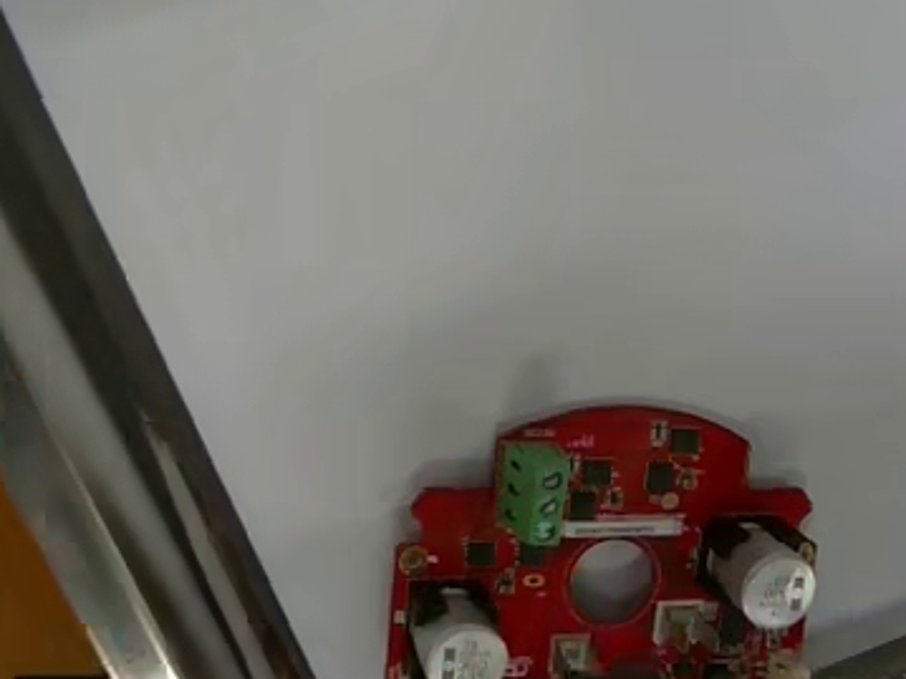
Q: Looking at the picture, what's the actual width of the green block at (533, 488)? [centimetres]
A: 1.3 cm
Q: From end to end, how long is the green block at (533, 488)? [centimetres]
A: 1.9 cm
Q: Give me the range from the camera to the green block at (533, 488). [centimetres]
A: 18.8 cm
